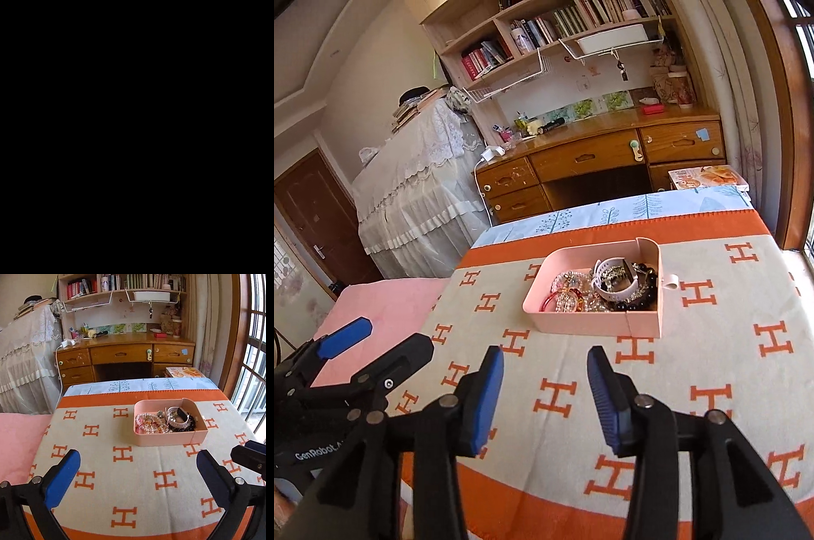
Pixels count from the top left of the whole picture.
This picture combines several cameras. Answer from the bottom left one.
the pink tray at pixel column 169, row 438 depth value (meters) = 0.306
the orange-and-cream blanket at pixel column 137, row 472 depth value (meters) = 0.273
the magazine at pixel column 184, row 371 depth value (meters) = 0.881
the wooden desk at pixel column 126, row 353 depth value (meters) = 1.023
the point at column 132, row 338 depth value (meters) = 1.049
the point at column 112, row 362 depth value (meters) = 1.069
